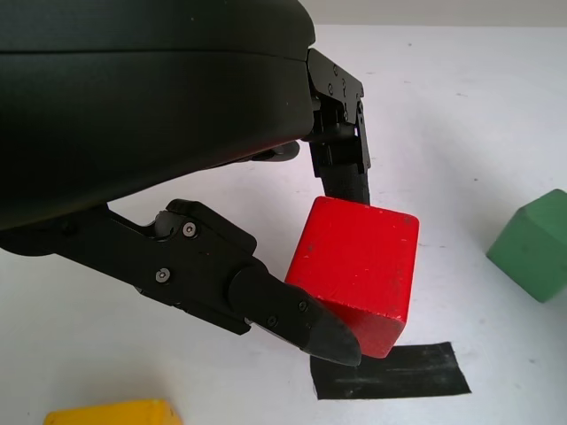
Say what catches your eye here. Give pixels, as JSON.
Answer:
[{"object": "red block", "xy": [359, 270]}]

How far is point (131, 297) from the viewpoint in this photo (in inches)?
9.06

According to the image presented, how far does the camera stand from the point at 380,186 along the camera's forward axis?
30.4 centimetres

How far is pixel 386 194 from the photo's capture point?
0.298 m

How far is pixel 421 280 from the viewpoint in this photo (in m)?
0.245

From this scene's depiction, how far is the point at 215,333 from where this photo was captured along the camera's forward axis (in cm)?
21.8
